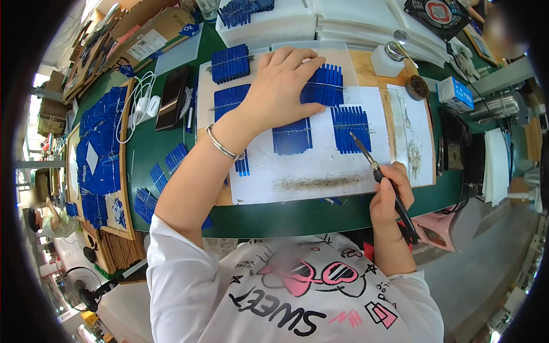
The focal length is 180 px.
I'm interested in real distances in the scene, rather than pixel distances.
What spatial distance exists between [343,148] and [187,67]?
15.37 inches

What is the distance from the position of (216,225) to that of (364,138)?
1.108 ft

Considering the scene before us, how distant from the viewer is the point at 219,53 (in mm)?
271

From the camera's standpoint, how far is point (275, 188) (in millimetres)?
300

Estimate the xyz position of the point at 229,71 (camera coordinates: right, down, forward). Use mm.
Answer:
(-103, -191, 275)

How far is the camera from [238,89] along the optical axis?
28.5 cm

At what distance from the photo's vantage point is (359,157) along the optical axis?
288 millimetres

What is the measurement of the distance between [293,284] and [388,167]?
0.712ft

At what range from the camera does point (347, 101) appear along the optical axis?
0.280 metres

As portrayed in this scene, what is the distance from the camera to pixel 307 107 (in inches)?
9.38

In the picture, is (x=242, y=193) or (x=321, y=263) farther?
(x=242, y=193)

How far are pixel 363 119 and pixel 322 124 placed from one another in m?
0.078

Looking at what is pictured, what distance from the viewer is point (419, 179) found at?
0.283m

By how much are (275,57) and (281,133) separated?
12.8cm

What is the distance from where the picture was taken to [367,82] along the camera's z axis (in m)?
0.285

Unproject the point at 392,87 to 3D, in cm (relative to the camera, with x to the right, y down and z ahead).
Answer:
(21.7, -17.6, 27.9)

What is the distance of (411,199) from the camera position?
0.720 feet

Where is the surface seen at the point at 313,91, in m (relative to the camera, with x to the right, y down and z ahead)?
(0.043, -0.130, 0.253)

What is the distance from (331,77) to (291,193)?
20.4 cm

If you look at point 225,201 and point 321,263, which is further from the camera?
point 225,201
